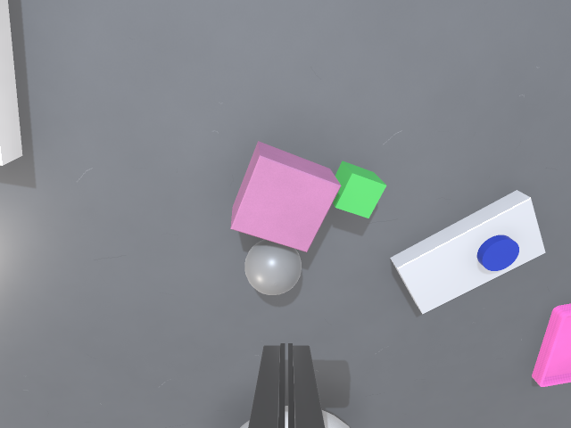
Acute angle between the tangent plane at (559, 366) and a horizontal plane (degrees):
0
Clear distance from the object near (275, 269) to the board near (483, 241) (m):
0.08
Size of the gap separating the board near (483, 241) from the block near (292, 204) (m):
0.08
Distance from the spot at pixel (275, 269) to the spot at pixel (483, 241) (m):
0.17
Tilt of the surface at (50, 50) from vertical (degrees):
90
